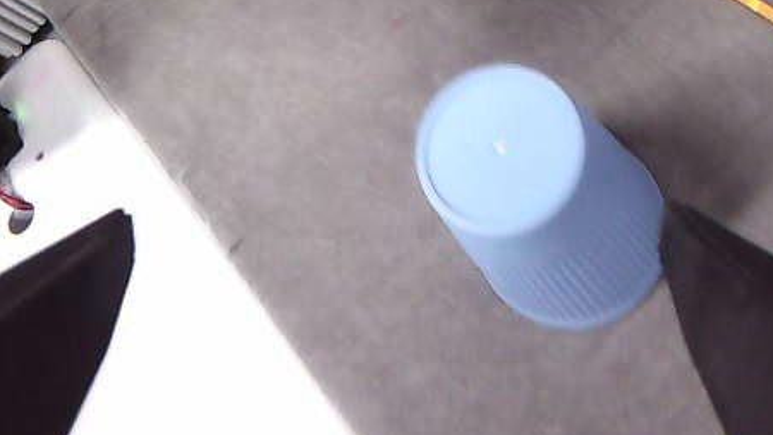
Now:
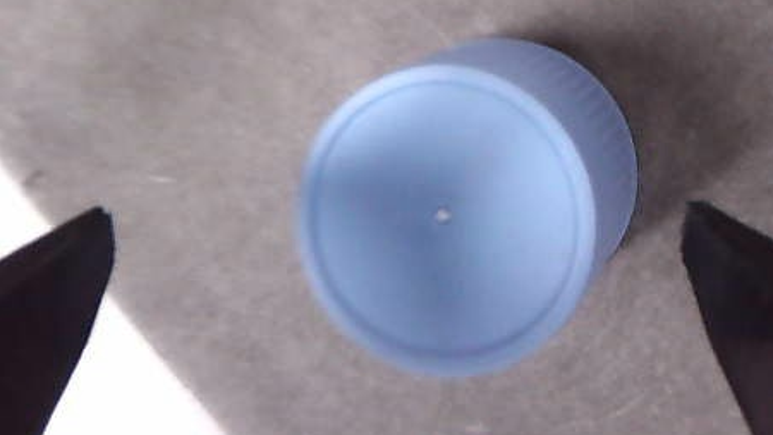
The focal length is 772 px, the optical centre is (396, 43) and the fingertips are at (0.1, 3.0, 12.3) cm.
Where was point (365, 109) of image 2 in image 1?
[453, 98]
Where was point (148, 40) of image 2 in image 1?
[322, 146]
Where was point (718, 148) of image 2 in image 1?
[726, 201]
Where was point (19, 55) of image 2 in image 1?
[236, 161]
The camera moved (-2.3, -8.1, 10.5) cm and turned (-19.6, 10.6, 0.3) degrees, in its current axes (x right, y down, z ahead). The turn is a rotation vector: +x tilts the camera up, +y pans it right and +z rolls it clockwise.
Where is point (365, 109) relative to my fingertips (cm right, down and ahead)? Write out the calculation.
Match in image 1: (453, 98)
Lens distortion: small
Without the rotation = (453, 98) rotated by (19.6, -10.6, -0.3) degrees = (307, -172)
Parallax in y = -172 - 109 = -281 px
Pixels from centre = -172 - 43 = -215 px
Depth = (focal length * move down - pixels from centre * move ahead) / parallax = (772 * (-8.1) - (-215) * 10.5) / (-281) = (-6253.2 - (-2257.5)) / (-281) = -3995.7 / (-281) = 14.2 cm
Right of the camera = (x - centre x) * depth / focal length = (365 - 396) * 14.2 / 772 = -0.6 cm
Down from the camera = (y - centre y) * depth / focal length = (109 - 43) * 14.2 / 772 = 1.2 cm
Offset = (right, down, depth) - fingertips = (-0.6, 1.2, 14.2) - (0.1, 3.0, 12.3) = (-0.7, -1.8, 1.9) cm
Is that point where the fingertips would close? no
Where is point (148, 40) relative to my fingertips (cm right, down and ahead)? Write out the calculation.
Match in image 1: (322, 146)
Lens distortion: small
Without the rotation = (322, 146) rotated by (19.6, -10.6, -0.3) degrees = (170, -122)
Parallax in y = -122 - 40 = -162 px
Pixels from centre = -122 - 43 = -165 px
Depth = (focal length * move down - pixels from centre * move ahead) / parallax = (772 * (-8.1) - (-165) * 10.5) / (-162) = (-6253.2 - (-1732.5)) / (-162) = -4520.7 / (-162) = 27.9 cm
Right of the camera = (x - centre x) * depth / focal length = (148 - 396) * 27.9 / 772 = -9.0 cm
Down from the camera = (y - centre y) * depth / focal length = (40 - 43) * 27.9 / 772 = -0.1 cm
Offset = (right, down, depth) - fingertips = (-9.0, -0.1, 27.9) - (0.1, 3.0, 12.3) = (-9.1, -3.1, 15.6) cm
Is that point where the fingertips would close? no
